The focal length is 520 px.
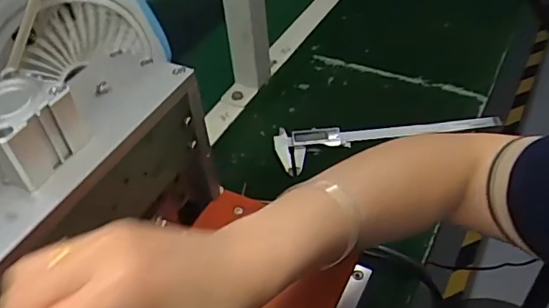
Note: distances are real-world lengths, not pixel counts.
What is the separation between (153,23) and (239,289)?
442 mm

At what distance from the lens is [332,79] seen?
2.512ft

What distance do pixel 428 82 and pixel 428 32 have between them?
0.472 ft

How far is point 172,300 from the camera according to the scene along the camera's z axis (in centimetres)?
22.4

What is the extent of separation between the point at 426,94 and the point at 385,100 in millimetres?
57

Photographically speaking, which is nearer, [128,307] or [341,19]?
[128,307]

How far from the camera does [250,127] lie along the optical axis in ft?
2.280

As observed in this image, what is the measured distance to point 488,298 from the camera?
4.228ft

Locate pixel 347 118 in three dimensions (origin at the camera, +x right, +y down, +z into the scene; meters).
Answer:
(0.095, -0.046, 0.680)

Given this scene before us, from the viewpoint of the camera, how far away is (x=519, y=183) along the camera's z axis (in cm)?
36.0

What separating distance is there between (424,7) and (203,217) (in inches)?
24.11

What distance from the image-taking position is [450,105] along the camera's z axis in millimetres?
708

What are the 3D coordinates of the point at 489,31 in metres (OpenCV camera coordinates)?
(0.338, -0.192, 0.814)

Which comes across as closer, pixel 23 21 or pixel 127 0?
pixel 23 21

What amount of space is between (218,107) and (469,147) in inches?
16.10

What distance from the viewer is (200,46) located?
0.841 m

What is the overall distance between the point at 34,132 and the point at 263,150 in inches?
15.38

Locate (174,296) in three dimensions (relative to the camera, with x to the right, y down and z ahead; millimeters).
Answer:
(-43, 62, 225)

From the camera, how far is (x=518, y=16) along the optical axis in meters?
0.798

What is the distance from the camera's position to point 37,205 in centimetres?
29.6

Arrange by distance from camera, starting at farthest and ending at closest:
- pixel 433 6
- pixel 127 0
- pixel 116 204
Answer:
pixel 433 6
pixel 127 0
pixel 116 204

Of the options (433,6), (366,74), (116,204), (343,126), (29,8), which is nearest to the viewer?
(116,204)
